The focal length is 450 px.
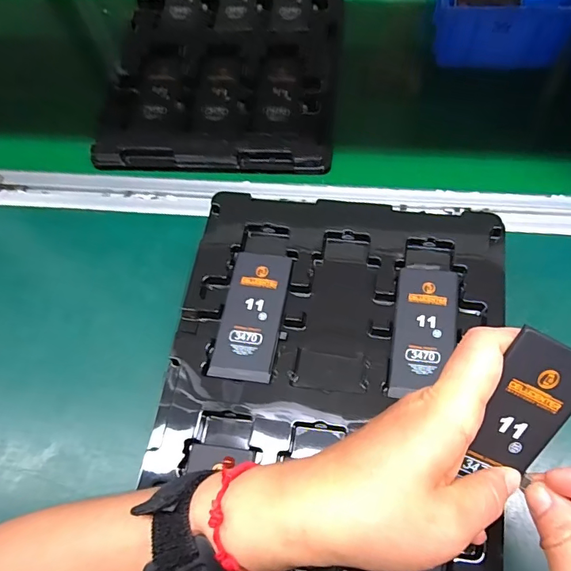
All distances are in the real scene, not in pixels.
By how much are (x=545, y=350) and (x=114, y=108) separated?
46.6 centimetres

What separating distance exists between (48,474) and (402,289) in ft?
0.977

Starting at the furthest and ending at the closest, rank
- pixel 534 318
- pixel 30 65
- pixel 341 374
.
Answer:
pixel 30 65 > pixel 534 318 > pixel 341 374

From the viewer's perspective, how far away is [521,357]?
0.589 ft

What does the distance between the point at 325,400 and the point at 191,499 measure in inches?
4.97

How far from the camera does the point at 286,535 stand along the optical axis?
16.1 cm

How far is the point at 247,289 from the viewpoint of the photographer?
13.46 inches

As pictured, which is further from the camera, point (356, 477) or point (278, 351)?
point (278, 351)

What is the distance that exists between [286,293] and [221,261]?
0.181 feet

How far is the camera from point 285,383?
301mm

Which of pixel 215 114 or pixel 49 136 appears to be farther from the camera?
pixel 49 136

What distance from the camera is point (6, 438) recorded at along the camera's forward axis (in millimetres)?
353

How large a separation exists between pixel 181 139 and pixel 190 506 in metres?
0.373

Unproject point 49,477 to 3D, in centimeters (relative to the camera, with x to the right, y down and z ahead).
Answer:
(-17.5, 14.8, 33.6)

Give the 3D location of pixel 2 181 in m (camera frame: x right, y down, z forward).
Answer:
(-0.265, -0.089, 0.488)

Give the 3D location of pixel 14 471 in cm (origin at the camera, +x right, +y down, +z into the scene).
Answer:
(-20.1, 14.3, 34.0)

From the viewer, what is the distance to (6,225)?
1.540ft

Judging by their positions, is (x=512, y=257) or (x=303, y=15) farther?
(x=303, y=15)

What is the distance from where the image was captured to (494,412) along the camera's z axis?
0.187 m

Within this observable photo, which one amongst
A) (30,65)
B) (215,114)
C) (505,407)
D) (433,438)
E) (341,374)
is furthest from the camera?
(30,65)

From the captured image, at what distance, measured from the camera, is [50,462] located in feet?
1.119

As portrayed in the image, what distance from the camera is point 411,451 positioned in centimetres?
16.1

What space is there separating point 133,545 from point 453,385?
0.515 ft
